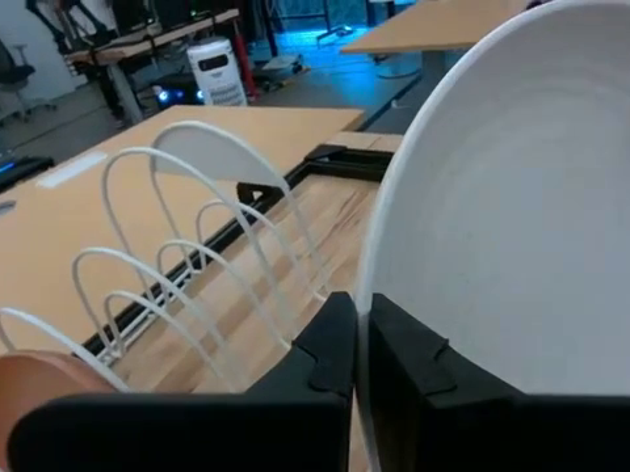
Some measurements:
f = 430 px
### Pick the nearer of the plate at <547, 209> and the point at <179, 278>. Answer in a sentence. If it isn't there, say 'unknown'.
Comparing the plate at <547, 209> and the point at <179, 278>, the smaller distance from the camera belongs to the plate at <547, 209>.

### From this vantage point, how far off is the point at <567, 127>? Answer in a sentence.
The distance between the lens and the point at <567, 127> is 15.4 centimetres.

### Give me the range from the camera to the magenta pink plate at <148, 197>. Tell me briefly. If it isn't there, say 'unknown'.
unknown

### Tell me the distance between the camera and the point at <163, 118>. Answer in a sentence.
Seen from the camera, the point at <163, 118> lies at a depth of 137.1 centimetres.

